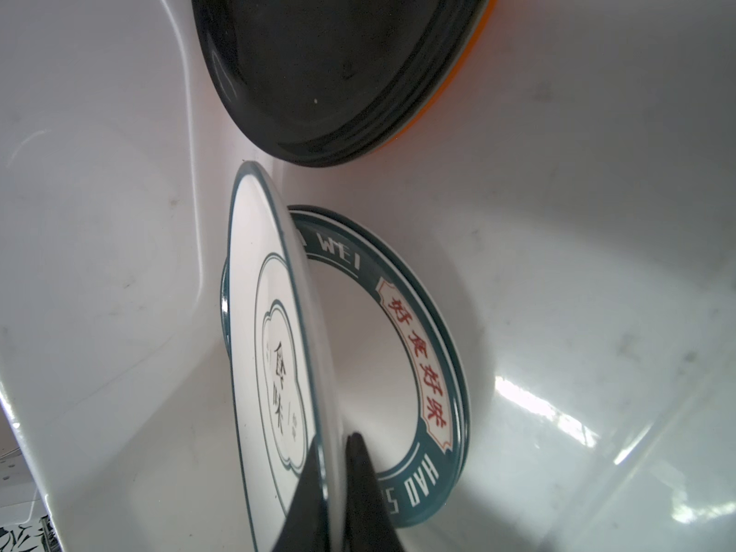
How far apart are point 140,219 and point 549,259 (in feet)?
0.68

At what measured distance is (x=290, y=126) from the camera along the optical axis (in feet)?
0.44

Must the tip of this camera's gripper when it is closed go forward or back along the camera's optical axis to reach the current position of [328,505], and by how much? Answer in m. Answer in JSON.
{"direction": "back", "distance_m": 0.028}

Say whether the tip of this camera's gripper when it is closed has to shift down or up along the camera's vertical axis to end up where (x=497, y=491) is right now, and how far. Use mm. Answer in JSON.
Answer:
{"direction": "down", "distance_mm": 49}

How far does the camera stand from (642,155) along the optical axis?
0.10 m

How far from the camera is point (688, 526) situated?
11.7cm

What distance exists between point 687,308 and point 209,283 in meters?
0.24

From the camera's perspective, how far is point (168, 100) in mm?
161

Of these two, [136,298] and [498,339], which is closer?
[498,339]

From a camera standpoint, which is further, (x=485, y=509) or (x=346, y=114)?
(x=485, y=509)

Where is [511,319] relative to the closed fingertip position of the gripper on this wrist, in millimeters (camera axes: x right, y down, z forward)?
(68, -33, 37)

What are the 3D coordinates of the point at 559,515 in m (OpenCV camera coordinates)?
(0.081, 0.096, 0.143)

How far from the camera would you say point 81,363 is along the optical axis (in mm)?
169

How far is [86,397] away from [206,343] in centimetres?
7.8

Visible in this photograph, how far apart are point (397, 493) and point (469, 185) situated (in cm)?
15.0

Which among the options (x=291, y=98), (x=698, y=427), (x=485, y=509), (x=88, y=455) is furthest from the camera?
(x=88, y=455)

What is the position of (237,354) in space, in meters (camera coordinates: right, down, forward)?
(-0.080, 0.044, 0.180)

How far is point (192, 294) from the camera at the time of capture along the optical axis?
21.3 cm

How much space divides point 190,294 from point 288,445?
133 millimetres

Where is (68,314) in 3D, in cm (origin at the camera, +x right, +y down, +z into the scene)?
(-16.7, 2.0, 15.6)

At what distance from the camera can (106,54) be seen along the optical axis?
134 millimetres

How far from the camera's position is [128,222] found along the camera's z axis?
6.53 inches

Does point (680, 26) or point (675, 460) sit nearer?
point (680, 26)

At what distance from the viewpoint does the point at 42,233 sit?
0.447 ft

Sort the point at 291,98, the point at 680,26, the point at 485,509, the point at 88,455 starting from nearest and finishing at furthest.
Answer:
the point at 680,26
the point at 291,98
the point at 485,509
the point at 88,455

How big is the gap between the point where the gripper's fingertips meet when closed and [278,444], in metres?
0.07

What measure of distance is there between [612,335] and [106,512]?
0.30 meters
